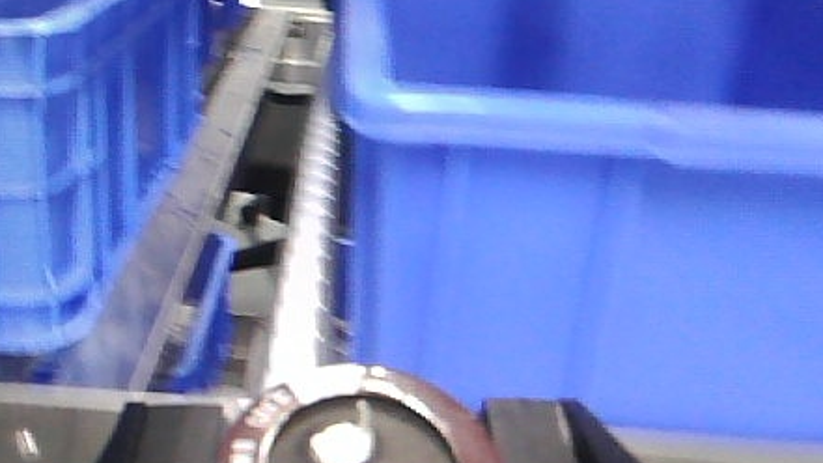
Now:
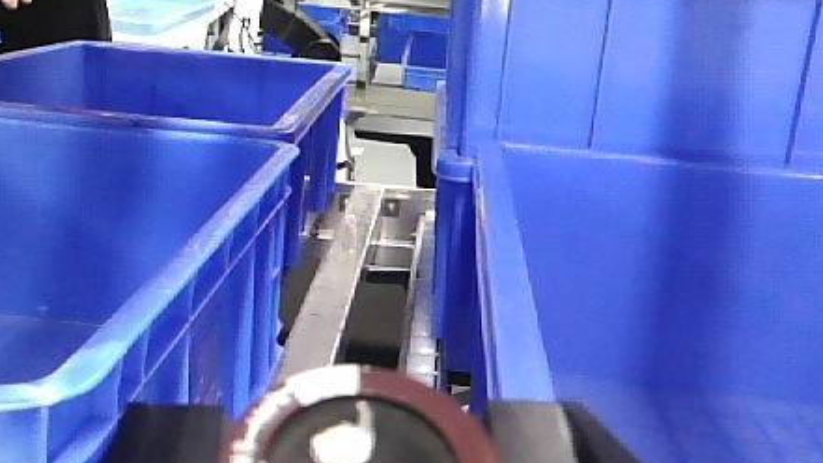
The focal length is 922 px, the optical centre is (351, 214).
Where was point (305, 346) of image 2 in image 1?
[219, 110]
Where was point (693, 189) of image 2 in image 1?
out of view
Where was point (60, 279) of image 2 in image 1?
hidden
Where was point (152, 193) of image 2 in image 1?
out of view
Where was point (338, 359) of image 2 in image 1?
[248, 121]
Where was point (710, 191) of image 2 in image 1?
out of view
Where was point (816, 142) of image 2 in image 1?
out of view
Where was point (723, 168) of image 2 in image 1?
out of view
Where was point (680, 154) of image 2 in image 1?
out of view
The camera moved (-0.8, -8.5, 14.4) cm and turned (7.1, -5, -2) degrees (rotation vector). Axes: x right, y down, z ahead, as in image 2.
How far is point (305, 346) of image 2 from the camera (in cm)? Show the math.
In image 1: (219, 110)
Lens distortion: small
With the camera's turn undone = (219, 110) rotated by (-7.1, 5, 2) degrees = (303, 222)
Disparity in y = 222 - 346 = -124 px
Pixels from centre = 222 - 214 = 8 px
Depth = (focal length * move down - pixels from centre * move ahead) / disparity = (922 * (-8.5) - 8 * 14.4) / (-124) = (-7837 - 115.2) / (-124) = -7952.2 / (-124) = 64.1 cm
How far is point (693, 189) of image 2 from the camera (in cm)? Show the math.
In image 1: out of view, so can't triangulate
Depth: about 60.6 cm
